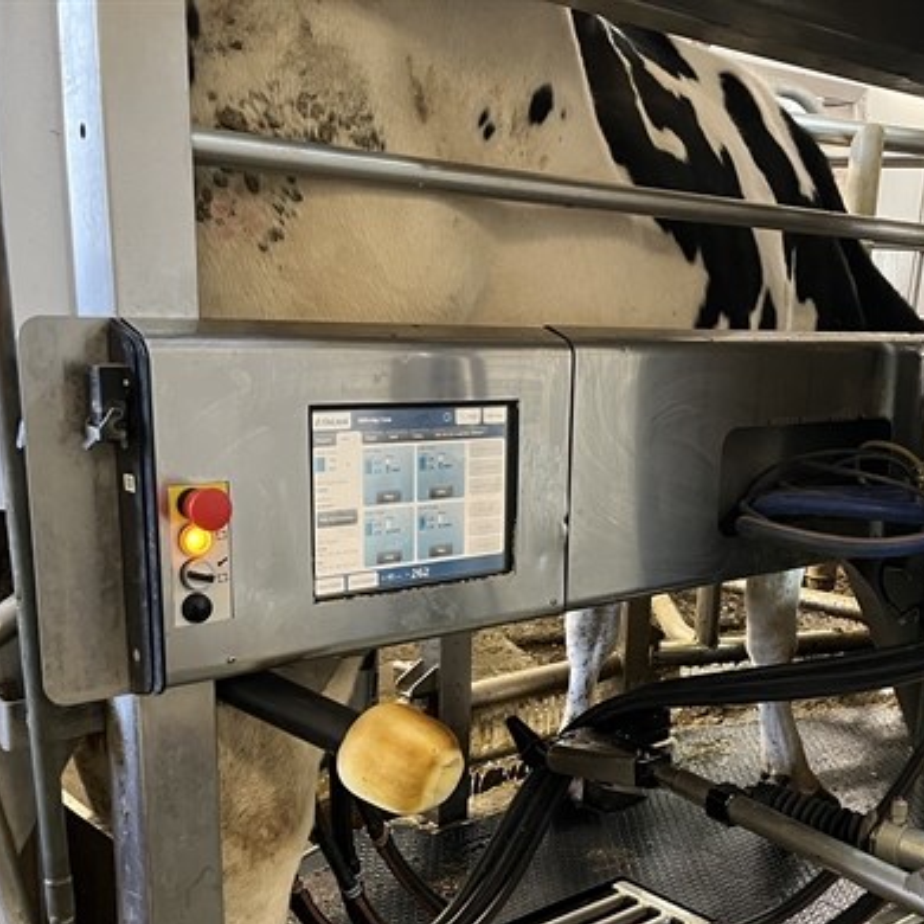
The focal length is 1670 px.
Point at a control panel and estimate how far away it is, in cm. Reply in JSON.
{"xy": [403, 482], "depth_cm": 260.6}
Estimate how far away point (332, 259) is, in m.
2.799
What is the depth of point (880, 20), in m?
3.389
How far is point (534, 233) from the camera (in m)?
3.216
